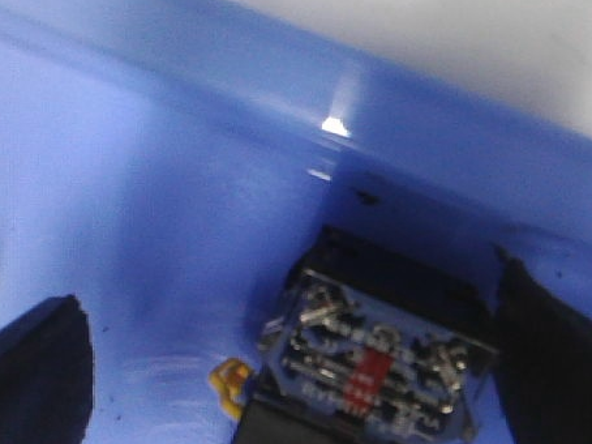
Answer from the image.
(1) How far does the camera sit from the flat blue tray located at (x=136, y=153) (mm)? No need to be exact.
Solution: About 130 mm.
(2) How far back from the lens is the button located at (x=376, y=380) (mm)? No need to be exact.
Solution: About 103 mm.
(3) Say the depth of the surface at (x=210, y=357). Use mm. No need to be exact.
Solution: About 138 mm.
(4) In this image, is the surface at (x=85, y=234) over 110 mm away from the camera? (yes/no)
Solution: Yes.
(5) the depth at the surface at (x=196, y=75) (mm)? No need to be exact.
Solution: About 104 mm.
